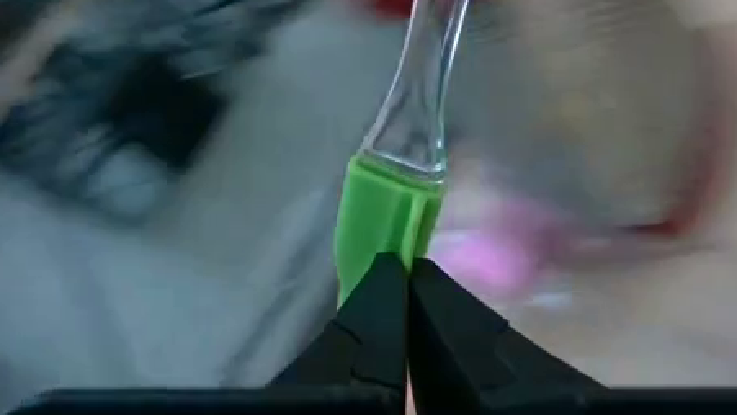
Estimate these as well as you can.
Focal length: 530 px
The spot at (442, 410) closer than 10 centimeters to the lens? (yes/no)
Yes

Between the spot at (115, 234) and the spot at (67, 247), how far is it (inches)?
7.1

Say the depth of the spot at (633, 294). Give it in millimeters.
288

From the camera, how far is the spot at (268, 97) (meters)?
2.262

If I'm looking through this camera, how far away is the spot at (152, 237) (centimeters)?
212.4

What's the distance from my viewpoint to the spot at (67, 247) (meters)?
2.034

